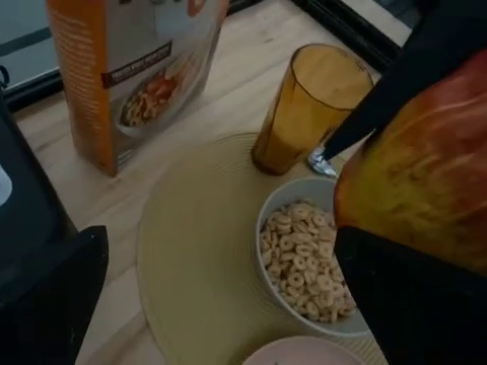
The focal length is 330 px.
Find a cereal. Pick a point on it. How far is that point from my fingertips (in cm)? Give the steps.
Where the fingertips would meet: at (229, 243), depth ≈ 11.0 cm
Cereal: at (299, 231), depth ≈ 36.6 cm
Ahead = object depth - fingertip depth = 36.6 - 11.0 = 25.6 cm
Right of the fingertips ≈ 10.2 cm
Down from the fingertips ≈ 3.2 cm
Distance = sqrt(ahead^2 + right^2 + down^2) = sqrt(25.6^2 + 10.2^2 + 3.2^2) = 27.7 cm
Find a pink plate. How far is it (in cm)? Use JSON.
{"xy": [301, 350], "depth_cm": 34.3}
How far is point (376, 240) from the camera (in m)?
0.090
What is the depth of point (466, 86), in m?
0.075
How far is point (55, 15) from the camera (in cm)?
21.8
